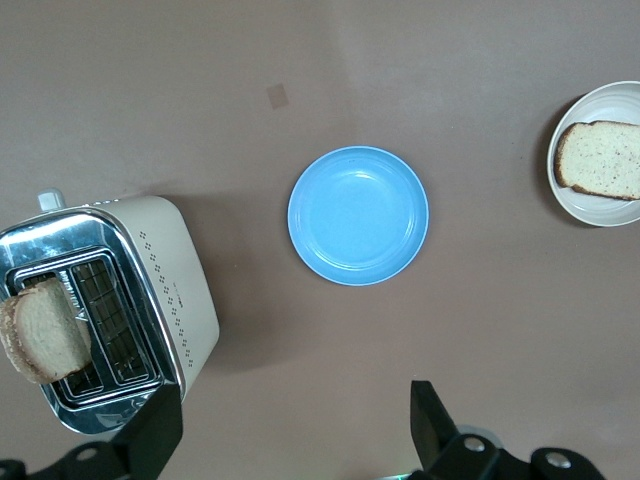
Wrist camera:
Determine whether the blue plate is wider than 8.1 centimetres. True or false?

true

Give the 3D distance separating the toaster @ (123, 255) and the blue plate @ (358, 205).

31.1 centimetres

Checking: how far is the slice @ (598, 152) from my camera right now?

54.4 centimetres

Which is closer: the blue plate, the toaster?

the toaster

